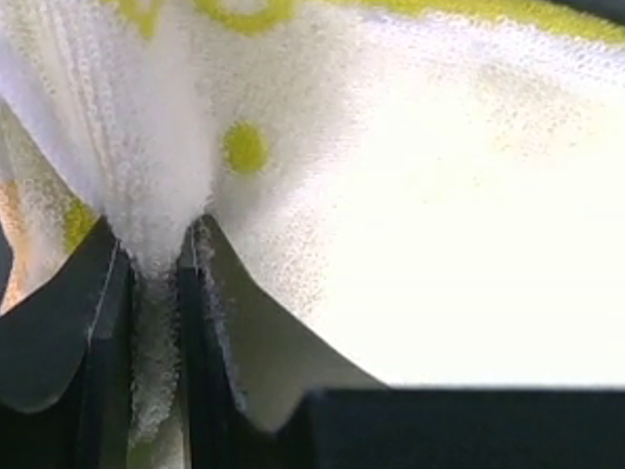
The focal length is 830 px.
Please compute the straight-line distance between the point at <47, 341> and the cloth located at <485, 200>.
10.3 centimeters
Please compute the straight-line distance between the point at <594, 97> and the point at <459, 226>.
3.4 centimeters
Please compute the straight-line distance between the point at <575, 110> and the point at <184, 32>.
7.3 centimeters
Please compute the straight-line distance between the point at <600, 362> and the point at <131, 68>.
11.6 centimeters
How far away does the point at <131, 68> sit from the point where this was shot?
12.8 centimeters
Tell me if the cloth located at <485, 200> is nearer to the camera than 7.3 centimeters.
nope
